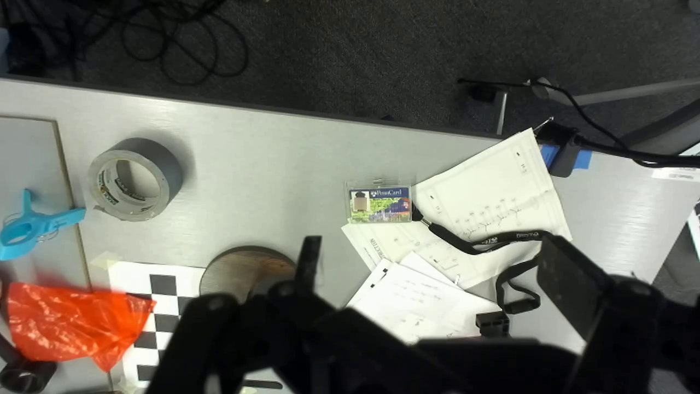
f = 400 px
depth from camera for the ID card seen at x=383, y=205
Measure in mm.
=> 577 mm or so.
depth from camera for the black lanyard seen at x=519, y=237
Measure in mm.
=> 602 mm or so.
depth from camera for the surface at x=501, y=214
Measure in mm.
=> 596 mm or so.
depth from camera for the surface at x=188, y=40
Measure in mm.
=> 1173 mm or so.
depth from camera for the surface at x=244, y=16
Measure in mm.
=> 1149 mm or so.
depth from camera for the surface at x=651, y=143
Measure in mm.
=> 634 mm or so.
